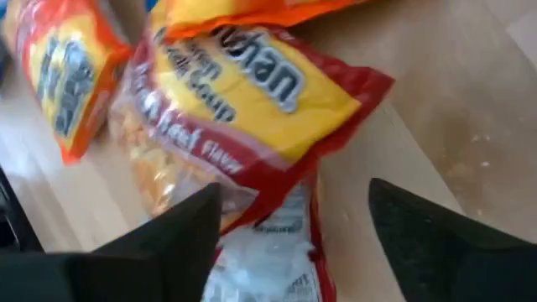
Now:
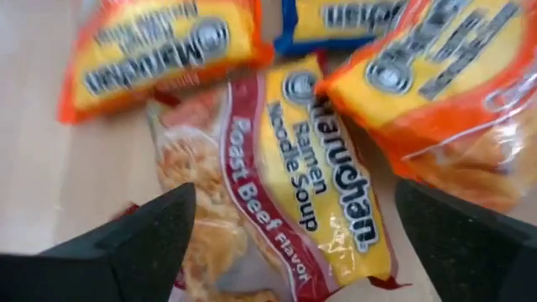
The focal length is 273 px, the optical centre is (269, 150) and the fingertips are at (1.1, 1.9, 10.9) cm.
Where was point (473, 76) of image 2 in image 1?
out of view
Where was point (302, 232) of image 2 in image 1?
[225, 127]
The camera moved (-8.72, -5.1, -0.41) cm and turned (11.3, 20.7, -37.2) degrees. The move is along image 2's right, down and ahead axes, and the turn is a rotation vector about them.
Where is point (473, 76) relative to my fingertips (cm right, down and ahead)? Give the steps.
Same point in image 1: out of view, so can't triangulate
Depth by eye ≈ 13.1 cm
Right of the camera = (x - centre x) · depth / focal length = (473 - 269) · 13.1 / 273 = 9.8 cm
Down from the camera = (y - centre y) · depth / focal length = (76 - 150) · 13.1 / 273 = -3.6 cm
Offset = (right, down, depth) - fingertips = (9.8, -3.6, 13.1) - (1.1, 1.9, 10.9) = (8.7, -5.5, 2.2) cm
Between the fingers? no
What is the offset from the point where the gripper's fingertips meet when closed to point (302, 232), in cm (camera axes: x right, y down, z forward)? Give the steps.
Same point in image 1: (225, 127)
Lens distortion: small
Corrected for the turn = (225, 127) rotated by (-11.3, -20.7, 37.2) degrees = (130, 120)
Parallax in x = 130 - 302 = -172 px
Pixels from centre = 130 - 269 = -139 px
Depth = (focal length · move right - pixels from centre · move ahead) / parallax = (273 · (-8.72) - (-139) · (-0.41)) / (-172) = (-2380.56 - 56.99) / (-172) = -2437.55 / (-172) = 14.2 cm
Right of the camera = (x - centre x) · depth / focal length = (302 - 269) · 14.2 / 273 = 1.7 cm
Down from the camera = (y - centre y) · depth / focal length = (232 - 150) · 14.2 / 273 = 4.3 cm
Offset = (right, down, depth) - fingertips = (1.7, 4.3, 14.2) - (1.1, 1.9, 10.9) = (0.6, 2.4, 3.3) cm
Between the fingers? no
